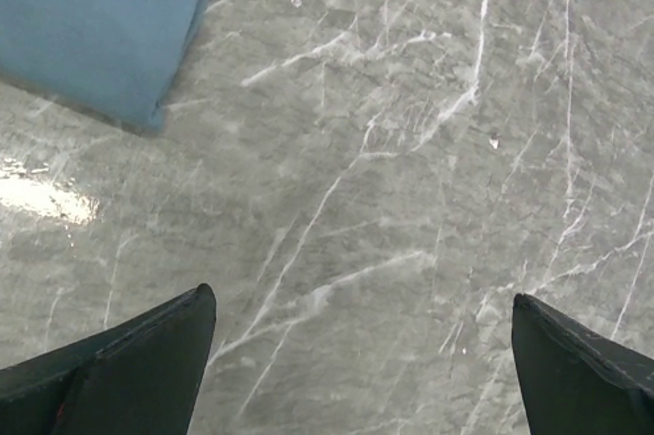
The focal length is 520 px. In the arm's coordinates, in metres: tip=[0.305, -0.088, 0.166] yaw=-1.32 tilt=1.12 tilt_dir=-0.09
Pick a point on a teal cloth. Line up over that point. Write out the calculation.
Teal cloth: at (86, 11)
Going straight down, the gripper lands at: (209, 303)
Offset right in the image: about -0.071 m
Offset up in the image: about 0.123 m
Image right, in the arm's axes = (cos(yaw), sin(yaw)) = (cos(-1.32), sin(-1.32)) = (0.248, -0.969)
Image up, in the arm's axes = (-sin(yaw), cos(yaw)) = (0.969, 0.248)
Move = offset right * image right + offset up * image up = -0.071 * (0.248, -0.969) + 0.123 * (0.969, 0.248) = (0.102, 0.099) m
New position = tip + move = (0.305, -0.088) + (0.102, 0.099) = (0.407, 0.011) m
Distance to move = sqrt(0.102^2 + 0.099^2) = 0.142 m
Already lined up (within 0.02 m)? 0.142 >= 0.02, so no
